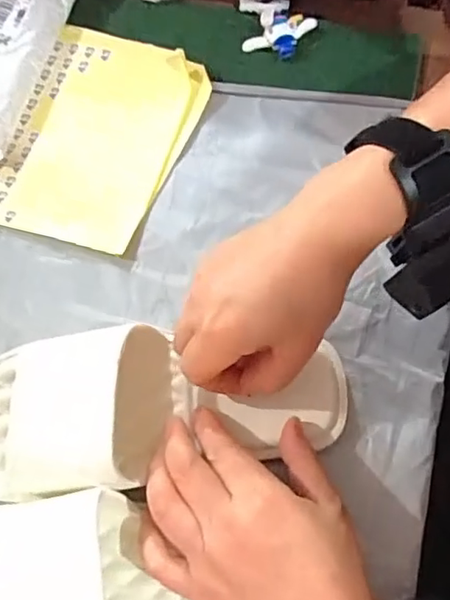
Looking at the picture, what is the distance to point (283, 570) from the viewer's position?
0.264m

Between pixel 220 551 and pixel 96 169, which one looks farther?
pixel 96 169

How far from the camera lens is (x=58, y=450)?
0.319 metres

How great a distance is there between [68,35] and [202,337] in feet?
1.037

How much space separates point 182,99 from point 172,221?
0.103 metres

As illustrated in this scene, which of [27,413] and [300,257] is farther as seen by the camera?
[27,413]

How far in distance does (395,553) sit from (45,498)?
0.207 m

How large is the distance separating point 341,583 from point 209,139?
12.57 inches

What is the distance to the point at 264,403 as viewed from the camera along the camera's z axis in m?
0.345

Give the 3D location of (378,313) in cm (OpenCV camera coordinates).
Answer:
(10.2, 1.1, 37.9)

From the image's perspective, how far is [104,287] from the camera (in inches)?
15.74

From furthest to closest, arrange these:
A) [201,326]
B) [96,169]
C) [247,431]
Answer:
1. [96,169]
2. [247,431]
3. [201,326]

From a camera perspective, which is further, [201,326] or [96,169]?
[96,169]

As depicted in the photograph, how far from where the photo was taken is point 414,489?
336mm

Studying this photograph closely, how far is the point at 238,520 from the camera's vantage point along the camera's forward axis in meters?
0.273

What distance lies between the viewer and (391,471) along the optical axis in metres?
0.341

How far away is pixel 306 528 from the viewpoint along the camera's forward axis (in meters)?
0.272

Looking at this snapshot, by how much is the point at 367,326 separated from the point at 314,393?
0.209 ft

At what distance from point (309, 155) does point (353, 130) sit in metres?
0.037

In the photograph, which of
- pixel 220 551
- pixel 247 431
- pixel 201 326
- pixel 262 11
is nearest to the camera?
pixel 220 551

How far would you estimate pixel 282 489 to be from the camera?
285 mm

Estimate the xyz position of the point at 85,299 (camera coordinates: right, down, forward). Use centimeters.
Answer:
(-9.6, 0.2, 39.8)

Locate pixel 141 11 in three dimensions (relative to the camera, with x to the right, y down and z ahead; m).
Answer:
(-0.069, -0.236, 0.506)
